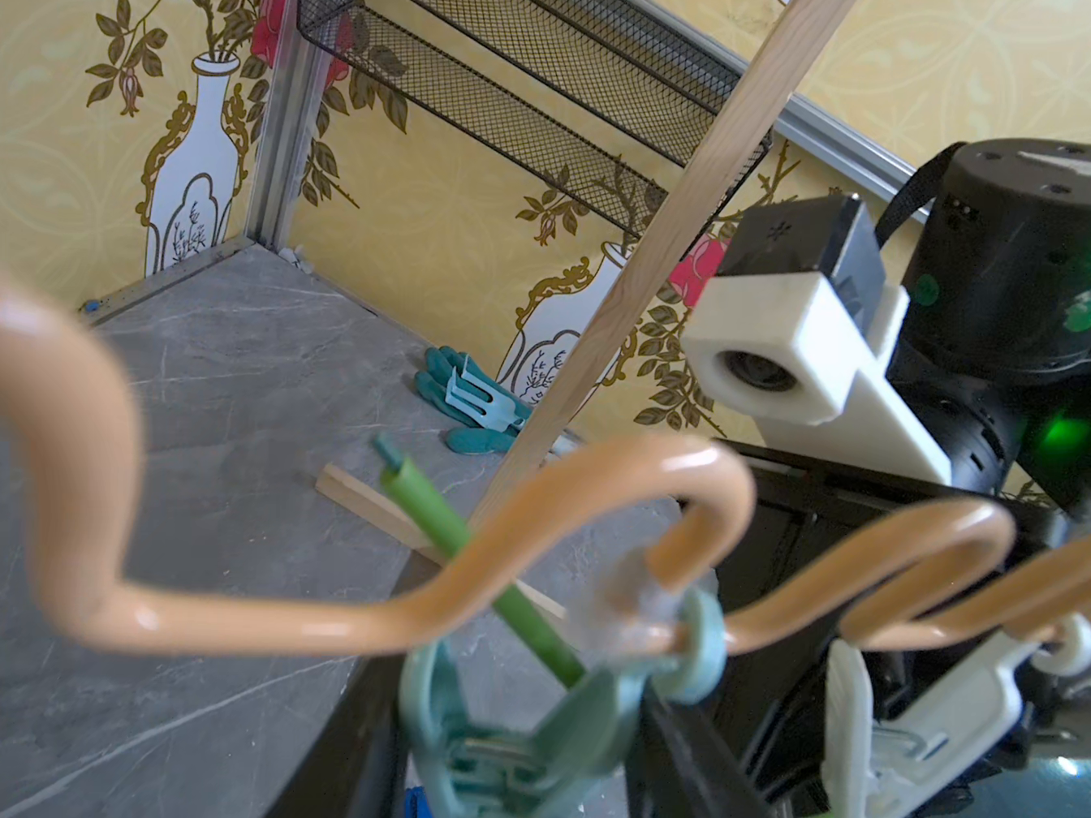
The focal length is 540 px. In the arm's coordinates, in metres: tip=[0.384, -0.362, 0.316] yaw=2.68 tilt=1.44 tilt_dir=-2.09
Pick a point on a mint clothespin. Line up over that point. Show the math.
Mint clothespin: at (526, 741)
Spot straight below the gripper: (507, 675)
Gap right in the image ~ 0.004 m
Gap up in the image ~ -0.009 m
Image right, in the arm's axes = (cos(yaw), sin(yaw)) = (cos(2.68), sin(2.68)) = (-0.895, 0.445)
Image up, in the arm's axes = (-sin(yaw), cos(yaw)) = (-0.445, -0.895)
Move = gap right * image right + gap up * image up = 0.004 * (-0.895, 0.445) + (-0.009) * (-0.445, -0.895) = (0.000, 0.010) m
Goal = tip + move = (0.384, -0.362) + (0.000, 0.010) = (0.384, -0.352) m
Length of the move = sqrt(0.000**2 + 0.010**2) = 0.010 m
Lined up before the move (within 0.02 m)? 0.010 < 0.02, so yes
